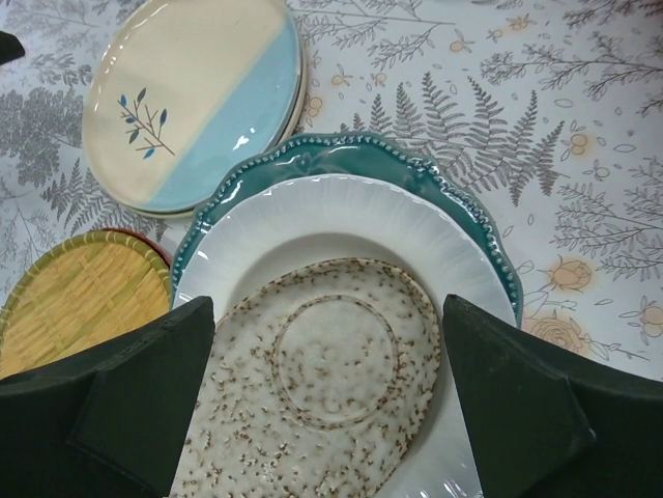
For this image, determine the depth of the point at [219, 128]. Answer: 31.1 centimetres.
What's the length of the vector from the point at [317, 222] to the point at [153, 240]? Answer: 18.6 centimetres.
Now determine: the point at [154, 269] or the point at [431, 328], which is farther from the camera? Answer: The point at [154, 269].
